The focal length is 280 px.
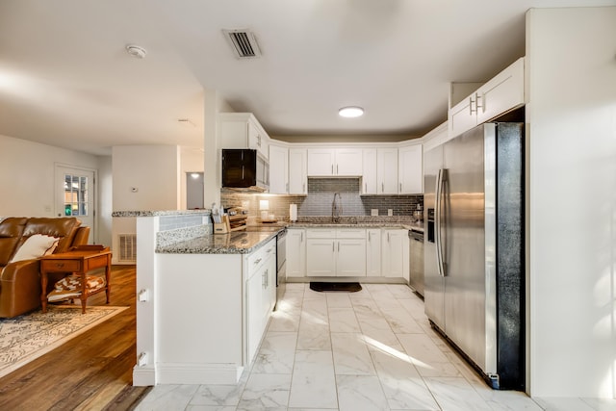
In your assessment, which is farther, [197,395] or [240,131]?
[240,131]

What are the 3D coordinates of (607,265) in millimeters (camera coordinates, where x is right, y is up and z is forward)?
(1816, -361, 1666)

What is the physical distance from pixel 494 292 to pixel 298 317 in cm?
185

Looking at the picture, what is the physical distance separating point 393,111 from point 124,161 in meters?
5.59

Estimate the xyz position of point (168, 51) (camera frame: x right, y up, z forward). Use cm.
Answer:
(-118, 130, 233)

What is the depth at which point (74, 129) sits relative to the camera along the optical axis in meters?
4.70

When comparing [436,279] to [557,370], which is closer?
[557,370]

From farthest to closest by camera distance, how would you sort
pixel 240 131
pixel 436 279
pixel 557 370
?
pixel 240 131, pixel 436 279, pixel 557 370

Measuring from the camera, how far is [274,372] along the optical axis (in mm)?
1933

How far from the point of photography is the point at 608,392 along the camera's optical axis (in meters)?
1.67

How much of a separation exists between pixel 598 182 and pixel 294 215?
368 centimetres

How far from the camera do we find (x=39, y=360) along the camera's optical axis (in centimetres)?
209

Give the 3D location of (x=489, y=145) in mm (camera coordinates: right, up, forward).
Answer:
(1169, 384, 1772)

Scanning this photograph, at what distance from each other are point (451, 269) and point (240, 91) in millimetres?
2747

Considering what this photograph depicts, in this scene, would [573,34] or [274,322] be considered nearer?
[573,34]

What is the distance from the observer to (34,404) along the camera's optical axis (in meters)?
1.63

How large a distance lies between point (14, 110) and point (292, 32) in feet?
13.7

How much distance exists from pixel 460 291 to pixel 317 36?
86.4 inches

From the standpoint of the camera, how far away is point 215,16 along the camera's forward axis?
1.87m

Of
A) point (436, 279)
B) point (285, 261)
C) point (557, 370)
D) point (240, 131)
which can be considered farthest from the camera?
point (285, 261)

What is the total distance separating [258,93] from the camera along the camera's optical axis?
3.13m

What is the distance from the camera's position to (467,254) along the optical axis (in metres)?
1.97

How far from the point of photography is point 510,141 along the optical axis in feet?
5.80
